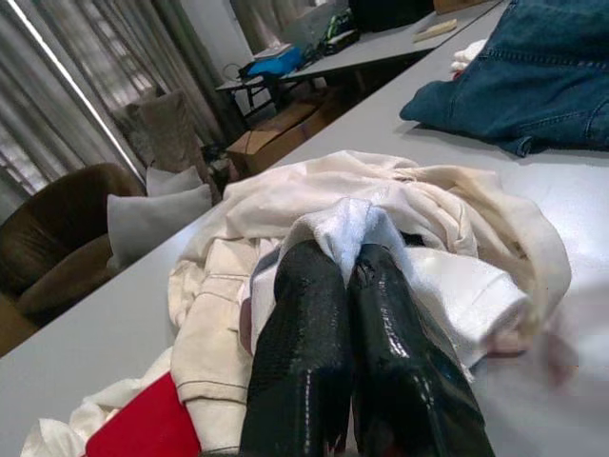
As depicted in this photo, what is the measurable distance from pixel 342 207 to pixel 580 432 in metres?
0.245

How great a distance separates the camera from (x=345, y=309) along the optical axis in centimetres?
6.8

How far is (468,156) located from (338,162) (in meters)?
0.211

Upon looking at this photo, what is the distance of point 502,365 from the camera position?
0.283 m

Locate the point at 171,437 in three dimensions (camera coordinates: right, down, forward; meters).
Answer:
(-0.084, 0.128, 0.238)

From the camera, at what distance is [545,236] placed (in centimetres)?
28.5

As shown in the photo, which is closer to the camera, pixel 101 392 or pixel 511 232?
pixel 511 232

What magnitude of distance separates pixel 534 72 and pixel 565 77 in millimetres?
36

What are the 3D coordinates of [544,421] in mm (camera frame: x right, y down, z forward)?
(151, 121, 244)

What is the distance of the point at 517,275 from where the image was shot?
11.33 inches

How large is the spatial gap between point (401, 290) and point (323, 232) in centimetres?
2.1

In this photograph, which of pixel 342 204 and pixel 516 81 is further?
pixel 516 81

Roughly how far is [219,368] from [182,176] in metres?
1.169

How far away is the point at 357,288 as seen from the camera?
0.073m

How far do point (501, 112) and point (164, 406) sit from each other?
514 mm

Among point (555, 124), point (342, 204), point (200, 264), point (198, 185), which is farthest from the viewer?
point (198, 185)

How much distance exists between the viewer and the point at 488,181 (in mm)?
324

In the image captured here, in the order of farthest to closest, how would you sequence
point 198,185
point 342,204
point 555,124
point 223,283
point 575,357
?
point 198,185, point 555,124, point 223,283, point 575,357, point 342,204

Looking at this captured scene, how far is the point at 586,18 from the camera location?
439mm

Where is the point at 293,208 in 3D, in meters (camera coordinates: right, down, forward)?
(-0.013, -0.021, 0.371)

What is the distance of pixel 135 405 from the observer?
0.308 metres

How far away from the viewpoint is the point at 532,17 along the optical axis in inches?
18.95

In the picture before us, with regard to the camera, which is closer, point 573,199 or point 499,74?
point 573,199
